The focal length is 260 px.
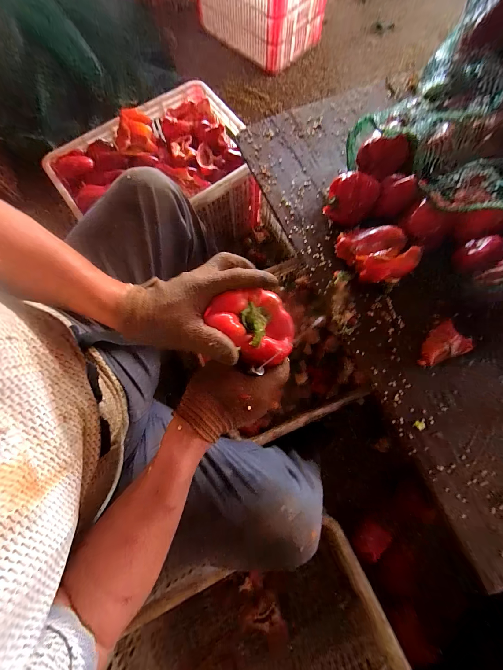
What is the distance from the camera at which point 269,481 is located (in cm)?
35.6

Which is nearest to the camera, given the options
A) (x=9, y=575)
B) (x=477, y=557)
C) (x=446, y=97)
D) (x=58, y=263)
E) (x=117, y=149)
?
(x=9, y=575)

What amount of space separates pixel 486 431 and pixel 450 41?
82.9 cm

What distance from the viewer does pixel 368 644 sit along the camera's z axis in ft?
1.87

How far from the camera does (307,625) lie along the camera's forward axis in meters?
0.66

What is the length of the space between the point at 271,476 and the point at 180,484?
15.0 centimetres

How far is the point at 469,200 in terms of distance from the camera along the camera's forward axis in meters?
0.45

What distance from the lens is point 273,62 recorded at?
107.4cm

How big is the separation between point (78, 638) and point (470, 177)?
31.05 inches

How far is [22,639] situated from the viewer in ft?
0.56

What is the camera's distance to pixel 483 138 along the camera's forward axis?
1.665 ft

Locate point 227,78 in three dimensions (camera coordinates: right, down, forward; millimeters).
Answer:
(-115, -1253, 1261)

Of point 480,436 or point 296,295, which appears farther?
point 296,295

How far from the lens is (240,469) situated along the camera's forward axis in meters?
0.37

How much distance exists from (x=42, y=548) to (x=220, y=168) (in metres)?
0.81

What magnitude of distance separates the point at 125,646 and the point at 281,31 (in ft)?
6.30

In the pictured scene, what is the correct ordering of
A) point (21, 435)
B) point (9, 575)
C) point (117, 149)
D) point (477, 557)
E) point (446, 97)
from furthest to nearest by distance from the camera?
point (117, 149) → point (446, 97) → point (477, 557) → point (21, 435) → point (9, 575)

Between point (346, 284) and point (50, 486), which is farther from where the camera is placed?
point (346, 284)

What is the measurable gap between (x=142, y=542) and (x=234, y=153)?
2.771ft

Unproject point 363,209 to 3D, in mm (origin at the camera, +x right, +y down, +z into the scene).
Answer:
(231, -258, 533)

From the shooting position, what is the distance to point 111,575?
243 mm

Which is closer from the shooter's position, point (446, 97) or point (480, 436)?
point (480, 436)

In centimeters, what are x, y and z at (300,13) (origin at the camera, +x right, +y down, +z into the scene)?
(19.0, -124.6, 100.1)
